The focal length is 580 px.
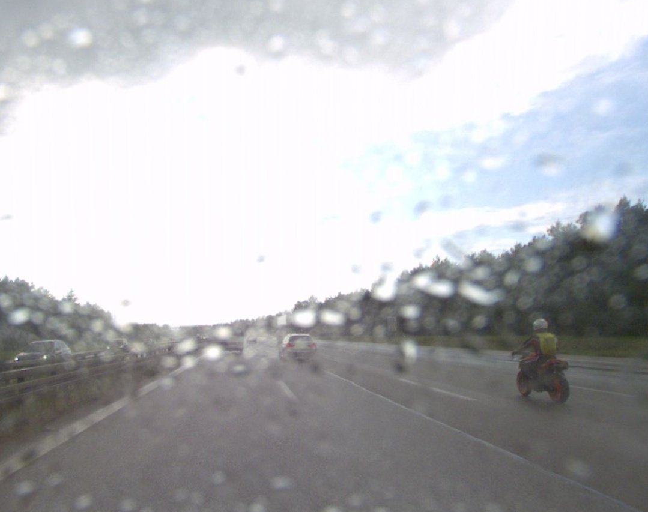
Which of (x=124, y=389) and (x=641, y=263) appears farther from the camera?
(x=641, y=263)

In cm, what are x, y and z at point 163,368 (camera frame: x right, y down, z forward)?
(-694, 470, 2355)

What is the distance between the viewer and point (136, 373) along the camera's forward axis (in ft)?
63.5

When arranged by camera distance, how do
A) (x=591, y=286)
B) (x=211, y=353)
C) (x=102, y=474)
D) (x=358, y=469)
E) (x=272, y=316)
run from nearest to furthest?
(x=102, y=474), (x=358, y=469), (x=211, y=353), (x=591, y=286), (x=272, y=316)

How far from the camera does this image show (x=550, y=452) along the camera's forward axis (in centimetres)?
728

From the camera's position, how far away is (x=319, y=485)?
5.54 metres

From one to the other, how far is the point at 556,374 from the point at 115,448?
29.1 feet

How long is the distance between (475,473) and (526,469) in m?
0.59

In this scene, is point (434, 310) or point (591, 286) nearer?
point (591, 286)

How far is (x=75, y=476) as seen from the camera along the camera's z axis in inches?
220

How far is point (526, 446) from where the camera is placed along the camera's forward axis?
307 inches

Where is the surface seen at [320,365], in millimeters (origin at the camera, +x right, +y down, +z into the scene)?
(-365, 5616, 29900)

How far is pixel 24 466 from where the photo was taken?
6038mm

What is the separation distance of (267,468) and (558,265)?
5711 cm

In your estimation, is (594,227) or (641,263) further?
(594,227)

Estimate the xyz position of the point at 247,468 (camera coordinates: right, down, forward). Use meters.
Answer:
(-0.90, 2.37, 6.27)

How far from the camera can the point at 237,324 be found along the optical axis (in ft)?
146

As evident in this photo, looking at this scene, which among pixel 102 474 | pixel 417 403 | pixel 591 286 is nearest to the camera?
pixel 102 474

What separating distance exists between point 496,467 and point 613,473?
1089 mm

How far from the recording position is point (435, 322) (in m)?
82.9

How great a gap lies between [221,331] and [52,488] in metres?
38.7

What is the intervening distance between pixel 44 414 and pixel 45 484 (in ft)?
15.9

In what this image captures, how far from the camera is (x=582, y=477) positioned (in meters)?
6.09
